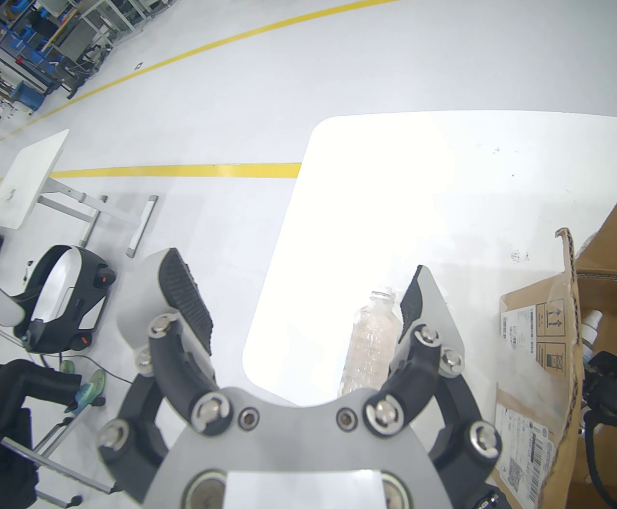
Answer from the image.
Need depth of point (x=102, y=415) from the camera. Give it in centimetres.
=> 128.9 centimetres.
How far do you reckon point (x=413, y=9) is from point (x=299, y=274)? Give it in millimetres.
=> 2093 millimetres.
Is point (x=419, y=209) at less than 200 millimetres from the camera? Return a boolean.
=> False
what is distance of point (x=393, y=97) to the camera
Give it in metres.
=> 1.195 metres.
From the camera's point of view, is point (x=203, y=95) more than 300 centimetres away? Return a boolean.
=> False
